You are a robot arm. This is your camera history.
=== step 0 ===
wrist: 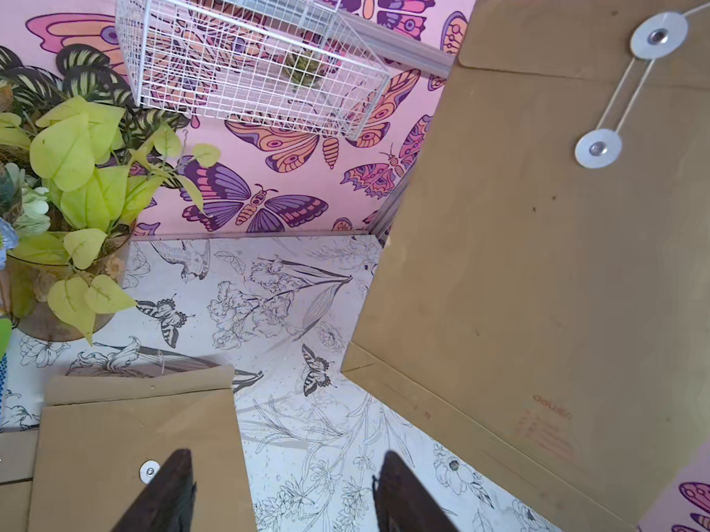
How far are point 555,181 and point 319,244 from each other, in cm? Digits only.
61.8
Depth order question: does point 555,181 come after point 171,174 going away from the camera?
No
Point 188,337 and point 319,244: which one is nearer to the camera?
point 188,337
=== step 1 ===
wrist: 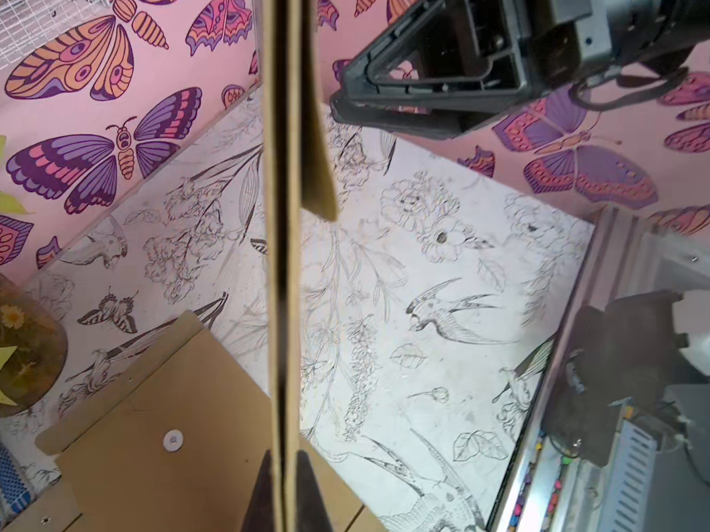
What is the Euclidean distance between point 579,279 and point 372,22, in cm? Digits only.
53.5
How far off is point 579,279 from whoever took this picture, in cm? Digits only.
62.2
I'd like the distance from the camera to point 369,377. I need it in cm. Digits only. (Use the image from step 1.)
49.7
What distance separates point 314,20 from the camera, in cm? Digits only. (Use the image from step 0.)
46.8
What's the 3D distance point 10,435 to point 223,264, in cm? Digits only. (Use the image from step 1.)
35.6
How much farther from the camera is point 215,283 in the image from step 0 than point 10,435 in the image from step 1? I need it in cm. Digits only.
21.9
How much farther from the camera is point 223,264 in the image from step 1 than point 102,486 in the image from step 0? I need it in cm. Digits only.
20.4
